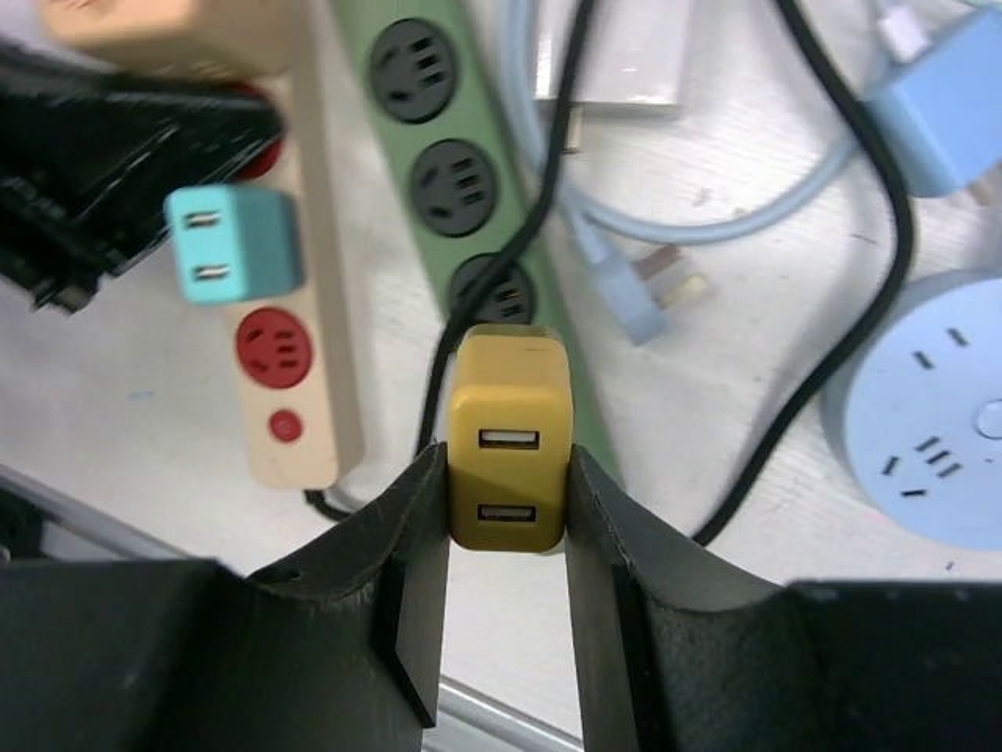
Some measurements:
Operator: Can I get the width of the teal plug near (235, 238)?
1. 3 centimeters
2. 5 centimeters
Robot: 2
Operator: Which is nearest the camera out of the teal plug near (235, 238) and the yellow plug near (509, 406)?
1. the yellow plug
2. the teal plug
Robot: 1
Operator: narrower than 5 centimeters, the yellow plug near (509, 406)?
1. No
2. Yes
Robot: 2
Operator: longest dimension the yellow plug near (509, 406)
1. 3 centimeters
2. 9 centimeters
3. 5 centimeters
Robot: 3
